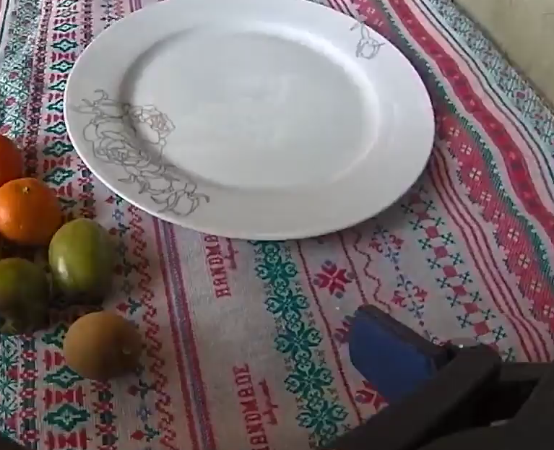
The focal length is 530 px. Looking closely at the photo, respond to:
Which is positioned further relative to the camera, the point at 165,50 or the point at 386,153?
the point at 165,50

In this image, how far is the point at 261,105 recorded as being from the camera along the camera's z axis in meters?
0.289

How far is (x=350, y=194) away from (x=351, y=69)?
10.3 cm

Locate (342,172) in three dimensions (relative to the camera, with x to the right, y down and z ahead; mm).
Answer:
(33, -25, 264)

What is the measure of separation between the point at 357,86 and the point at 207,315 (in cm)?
16.7

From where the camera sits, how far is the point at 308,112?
289mm

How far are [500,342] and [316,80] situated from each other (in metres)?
0.178

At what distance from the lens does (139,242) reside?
227mm

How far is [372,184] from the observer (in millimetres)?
254

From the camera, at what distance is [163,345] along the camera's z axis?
0.669 feet

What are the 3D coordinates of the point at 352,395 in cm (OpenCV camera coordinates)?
(3.1, 6.5, 19.9)

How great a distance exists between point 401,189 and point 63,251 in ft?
0.501

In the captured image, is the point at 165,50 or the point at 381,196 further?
the point at 165,50

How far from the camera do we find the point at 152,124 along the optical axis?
27.0cm

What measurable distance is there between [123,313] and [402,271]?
123 millimetres

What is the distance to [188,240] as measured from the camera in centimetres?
23.0

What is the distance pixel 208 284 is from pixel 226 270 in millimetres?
10

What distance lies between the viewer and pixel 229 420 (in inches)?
7.38

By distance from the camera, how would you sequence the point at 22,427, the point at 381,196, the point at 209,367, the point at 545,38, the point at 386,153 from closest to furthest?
the point at 22,427
the point at 209,367
the point at 381,196
the point at 386,153
the point at 545,38

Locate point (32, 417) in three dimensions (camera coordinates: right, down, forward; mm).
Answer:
(-87, 73, 175)

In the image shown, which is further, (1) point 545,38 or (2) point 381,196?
(1) point 545,38

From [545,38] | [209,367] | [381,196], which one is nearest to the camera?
[209,367]

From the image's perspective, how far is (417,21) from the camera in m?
0.364
